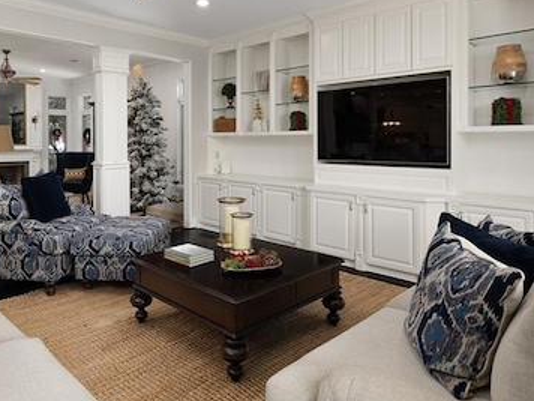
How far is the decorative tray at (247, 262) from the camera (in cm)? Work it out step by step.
Edges: (220, 264), (281, 259)
Physical size ≈ 37.5 cm
Size in the image = √((281 − 220)² + (264 − 259)²) = 61 px
Focal length ≈ 420 px
Depth = focal length × physical size / size in the image = 420 × 37.5 / 61 = 258.2 cm
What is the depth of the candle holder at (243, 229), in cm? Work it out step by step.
Edges: (242, 211), (242, 253)
Physical size ≈ 27.4 cm
Size in the image = 253 − 211 = 42 px
Depth = focal length × physical size / size in the image = 420 × 27.4 / 42 = 274.0 cm
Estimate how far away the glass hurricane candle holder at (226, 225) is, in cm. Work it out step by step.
Edges: (238, 196), (222, 247)
Physical size ≈ 36.5 cm
Size in the image = √((238 − 222)² + (247 − 196)²) = 53 px
Depth = focal length × physical size / size in the image = 420 × 36.5 / 53 = 289.2 cm
